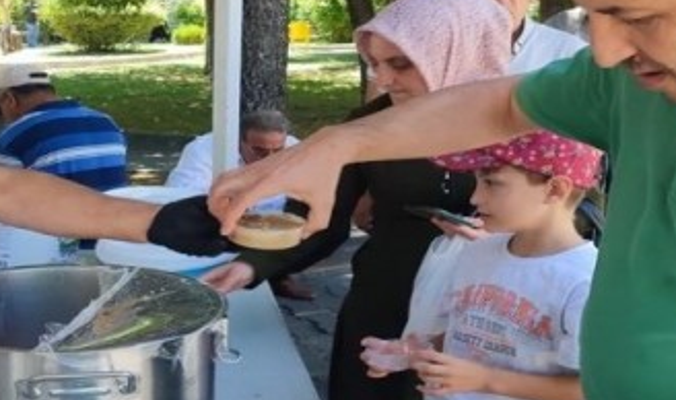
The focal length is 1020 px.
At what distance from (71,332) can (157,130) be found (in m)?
11.7

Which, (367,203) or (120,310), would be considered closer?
(120,310)

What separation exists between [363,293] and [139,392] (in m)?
1.58

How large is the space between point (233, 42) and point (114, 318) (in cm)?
186

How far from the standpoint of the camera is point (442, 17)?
2536 mm

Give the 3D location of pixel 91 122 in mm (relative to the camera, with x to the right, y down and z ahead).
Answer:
(-1093, -345, 4454)

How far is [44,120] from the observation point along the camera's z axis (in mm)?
4454

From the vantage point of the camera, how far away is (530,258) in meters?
2.39

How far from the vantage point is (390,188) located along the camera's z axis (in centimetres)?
275

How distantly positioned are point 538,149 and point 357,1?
8120 millimetres

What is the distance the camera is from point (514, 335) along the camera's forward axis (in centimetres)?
233

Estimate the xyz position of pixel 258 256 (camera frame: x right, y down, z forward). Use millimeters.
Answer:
(-206, 147, 2621)

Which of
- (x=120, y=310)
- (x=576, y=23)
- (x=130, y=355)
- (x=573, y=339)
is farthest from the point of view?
(x=576, y=23)

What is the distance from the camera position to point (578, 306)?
2275 mm

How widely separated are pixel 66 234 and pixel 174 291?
0.42 meters

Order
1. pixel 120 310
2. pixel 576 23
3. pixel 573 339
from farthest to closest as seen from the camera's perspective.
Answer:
pixel 576 23 > pixel 573 339 > pixel 120 310

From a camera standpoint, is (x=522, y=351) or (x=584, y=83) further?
(x=522, y=351)

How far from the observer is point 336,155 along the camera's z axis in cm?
197

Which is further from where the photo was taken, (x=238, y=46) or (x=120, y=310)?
(x=238, y=46)

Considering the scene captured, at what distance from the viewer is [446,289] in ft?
8.38

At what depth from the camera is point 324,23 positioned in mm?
34115

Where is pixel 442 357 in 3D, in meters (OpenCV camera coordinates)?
(0.21, 0.32, 2.08)

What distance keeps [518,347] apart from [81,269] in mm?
1024
